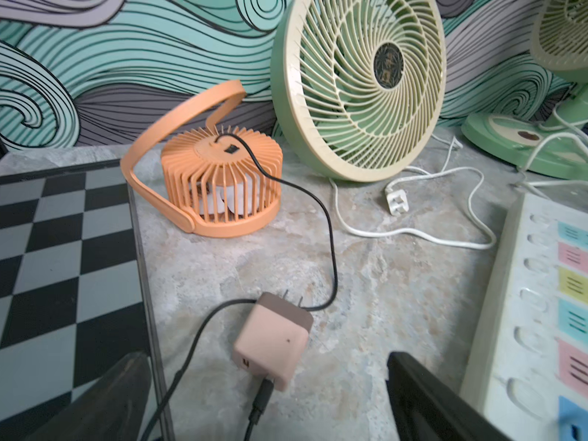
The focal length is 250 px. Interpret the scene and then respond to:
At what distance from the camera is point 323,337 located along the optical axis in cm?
18.4

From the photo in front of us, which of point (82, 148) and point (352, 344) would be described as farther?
point (82, 148)

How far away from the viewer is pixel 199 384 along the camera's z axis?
0.15 meters

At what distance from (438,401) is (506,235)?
10.82 inches

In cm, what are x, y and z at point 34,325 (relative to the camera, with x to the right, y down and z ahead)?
(-14.8, 5.6, 12.4)

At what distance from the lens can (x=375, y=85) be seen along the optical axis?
28.1cm

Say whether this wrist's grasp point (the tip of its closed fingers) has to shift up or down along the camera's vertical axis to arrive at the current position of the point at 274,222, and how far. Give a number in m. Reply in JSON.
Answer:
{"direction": "up", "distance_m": 0.049}

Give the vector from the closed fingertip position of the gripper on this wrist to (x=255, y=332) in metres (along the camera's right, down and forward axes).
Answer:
(-0.015, 0.015, 0.060)

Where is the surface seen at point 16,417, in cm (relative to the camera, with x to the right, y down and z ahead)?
(-12.4, 8.2, 9.6)

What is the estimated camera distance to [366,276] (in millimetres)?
231

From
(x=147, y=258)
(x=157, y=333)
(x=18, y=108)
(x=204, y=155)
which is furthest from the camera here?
(x=18, y=108)

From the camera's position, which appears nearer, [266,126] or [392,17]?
[392,17]

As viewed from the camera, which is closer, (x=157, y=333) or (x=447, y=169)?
(x=157, y=333)

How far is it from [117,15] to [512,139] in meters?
0.63

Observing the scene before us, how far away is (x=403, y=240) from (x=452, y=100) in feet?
1.43

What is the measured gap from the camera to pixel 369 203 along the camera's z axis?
312mm

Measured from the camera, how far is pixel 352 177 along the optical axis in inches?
12.06

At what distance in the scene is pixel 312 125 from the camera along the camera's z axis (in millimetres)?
264

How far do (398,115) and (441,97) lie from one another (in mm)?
80

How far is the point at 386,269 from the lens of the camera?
241 millimetres

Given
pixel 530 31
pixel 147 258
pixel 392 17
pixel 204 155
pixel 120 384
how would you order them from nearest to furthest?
pixel 120 384 < pixel 147 258 < pixel 204 155 < pixel 392 17 < pixel 530 31

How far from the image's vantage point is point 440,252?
0.27 metres

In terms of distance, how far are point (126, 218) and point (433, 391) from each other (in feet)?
0.72

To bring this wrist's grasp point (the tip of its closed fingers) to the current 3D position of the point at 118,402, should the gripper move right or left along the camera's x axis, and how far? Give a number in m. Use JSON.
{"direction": "left", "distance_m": 0.046}

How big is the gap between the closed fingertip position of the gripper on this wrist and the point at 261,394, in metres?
0.06

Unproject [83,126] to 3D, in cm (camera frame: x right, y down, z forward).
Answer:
(-32.9, -13.8, 35.1)

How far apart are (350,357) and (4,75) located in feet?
1.70
